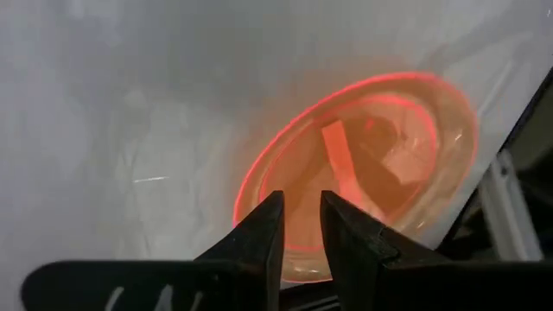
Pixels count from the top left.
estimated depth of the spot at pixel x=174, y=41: 9.8 centimetres
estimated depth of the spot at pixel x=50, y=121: 9.9 centimetres
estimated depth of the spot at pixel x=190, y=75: 10.6 centimetres
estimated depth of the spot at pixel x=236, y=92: 11.5 centimetres
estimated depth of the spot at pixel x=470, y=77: 14.9 centimetres
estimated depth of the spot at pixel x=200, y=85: 10.9 centimetres
